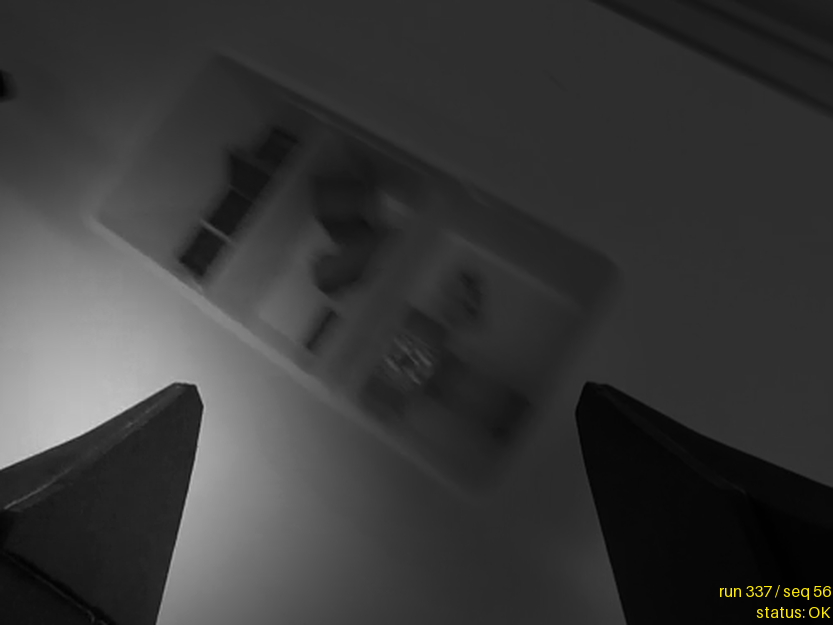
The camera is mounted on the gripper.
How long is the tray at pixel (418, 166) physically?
11.6 inches.
